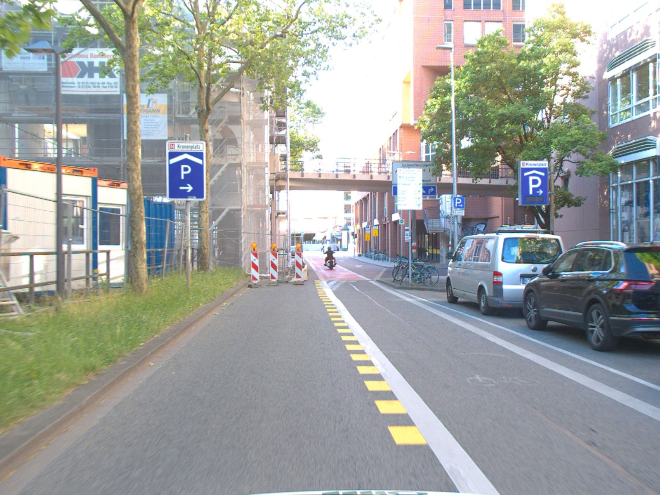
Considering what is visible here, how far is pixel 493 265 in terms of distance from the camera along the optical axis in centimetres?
1527

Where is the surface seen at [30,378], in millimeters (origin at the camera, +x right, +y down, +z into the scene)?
(-2570, 1071, 5762)

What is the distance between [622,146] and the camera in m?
27.0

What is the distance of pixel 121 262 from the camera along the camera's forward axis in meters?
18.3

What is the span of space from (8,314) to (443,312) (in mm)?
9805

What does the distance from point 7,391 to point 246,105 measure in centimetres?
2690

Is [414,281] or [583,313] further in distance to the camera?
[414,281]

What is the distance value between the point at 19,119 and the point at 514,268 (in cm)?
2523

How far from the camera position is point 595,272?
1051 centimetres

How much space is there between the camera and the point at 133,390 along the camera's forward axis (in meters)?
7.08

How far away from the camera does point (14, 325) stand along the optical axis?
9.35 metres

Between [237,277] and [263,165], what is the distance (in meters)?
7.34

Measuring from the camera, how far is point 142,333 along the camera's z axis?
32.8ft

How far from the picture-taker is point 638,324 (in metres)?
9.54

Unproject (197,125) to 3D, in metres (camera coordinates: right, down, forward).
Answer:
(-6.56, -5.79, 33.08)

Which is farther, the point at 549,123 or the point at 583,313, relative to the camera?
the point at 549,123

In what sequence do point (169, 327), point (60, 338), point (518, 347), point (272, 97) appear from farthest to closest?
point (272, 97) → point (169, 327) → point (518, 347) → point (60, 338)

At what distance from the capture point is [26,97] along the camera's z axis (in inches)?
1298

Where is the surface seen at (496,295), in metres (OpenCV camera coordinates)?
(3.77, 1.05, 15.08)

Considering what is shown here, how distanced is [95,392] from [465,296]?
12.6m

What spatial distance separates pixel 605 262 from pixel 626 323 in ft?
3.93

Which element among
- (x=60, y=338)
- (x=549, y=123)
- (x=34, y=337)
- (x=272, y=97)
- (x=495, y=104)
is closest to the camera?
(x=60, y=338)

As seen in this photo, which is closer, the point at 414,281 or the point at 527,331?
the point at 527,331
